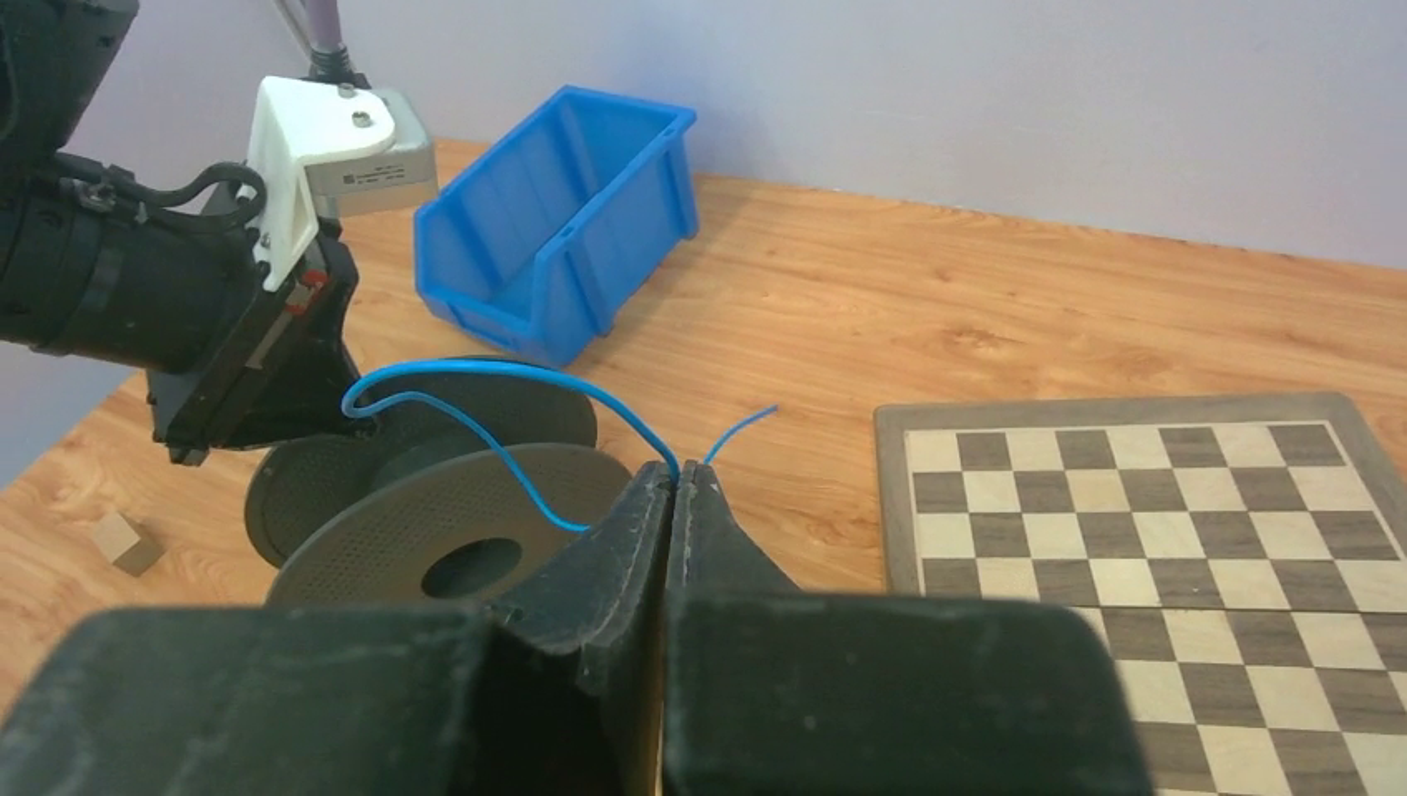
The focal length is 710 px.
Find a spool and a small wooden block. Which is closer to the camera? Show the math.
Spool: pixel (382, 548), depth ≈ 33.9 cm
Small wooden block: pixel (121, 543), depth ≈ 53.6 cm
Compare the depths: 33.9 < 53.6
Closer: spool
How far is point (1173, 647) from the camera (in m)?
0.37
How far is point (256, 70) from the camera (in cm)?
77.6
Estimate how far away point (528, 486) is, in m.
0.36
